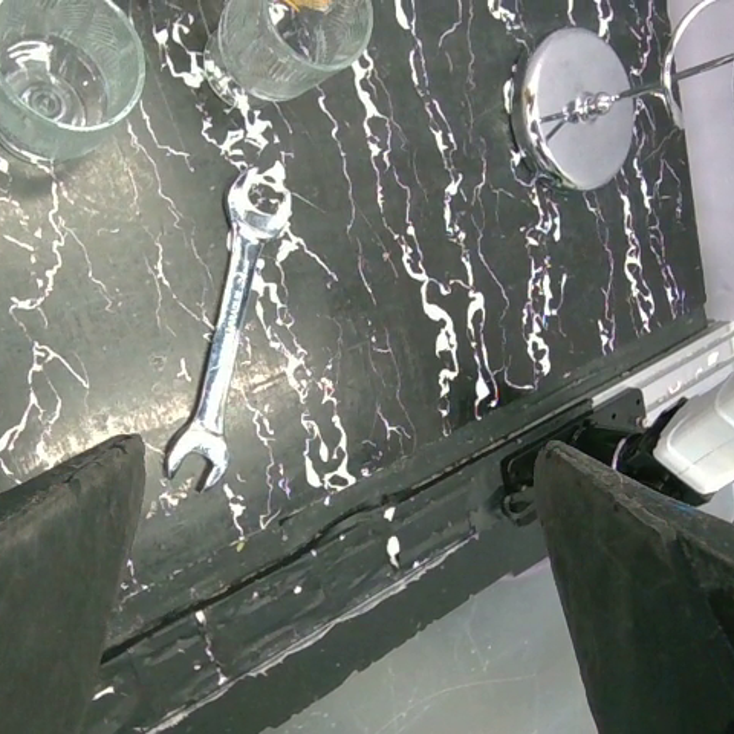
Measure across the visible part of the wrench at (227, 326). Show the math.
Real size ≈ 20.0 cm
Endpoints: (196, 453), (265, 175)
Size in pixels = √((265 - 196)² + (453 - 175)²) = 286 px
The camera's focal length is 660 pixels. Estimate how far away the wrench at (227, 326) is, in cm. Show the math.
Depth = focal length × real size / size in pixels = 660 × 20.0 / 286 = 46.2 cm
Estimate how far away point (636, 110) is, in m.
0.67
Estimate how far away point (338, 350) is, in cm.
50.9
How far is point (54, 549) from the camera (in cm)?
10.5
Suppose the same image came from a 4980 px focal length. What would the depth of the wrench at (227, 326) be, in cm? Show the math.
Depth = focal length × real size / size in pixels = 4980 × 20.0 / 286 = 348.3 cm
